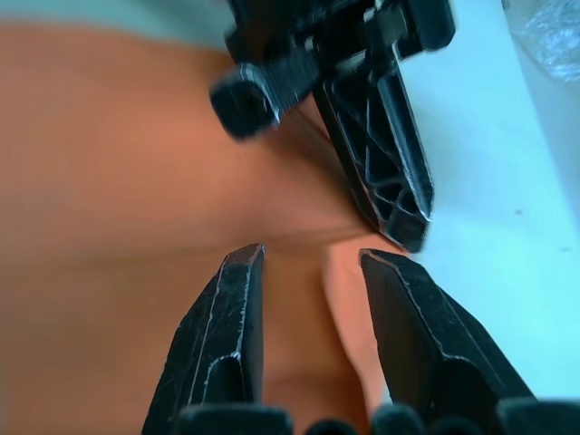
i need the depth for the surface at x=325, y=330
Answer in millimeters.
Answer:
110 mm
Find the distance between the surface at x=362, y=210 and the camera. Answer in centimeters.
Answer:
13.6 cm
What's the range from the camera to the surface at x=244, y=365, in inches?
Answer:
2.4 in
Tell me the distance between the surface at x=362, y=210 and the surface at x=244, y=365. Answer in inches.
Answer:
3.5 in
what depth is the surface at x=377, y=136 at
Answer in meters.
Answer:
0.114 m
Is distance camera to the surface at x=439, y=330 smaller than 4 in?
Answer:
yes
